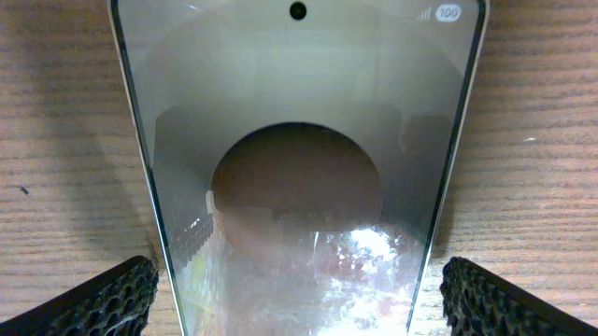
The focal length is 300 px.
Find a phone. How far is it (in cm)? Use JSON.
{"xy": [300, 96], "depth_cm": 7.4}
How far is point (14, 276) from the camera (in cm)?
10.0
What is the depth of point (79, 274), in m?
0.10
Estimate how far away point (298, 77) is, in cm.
7.2
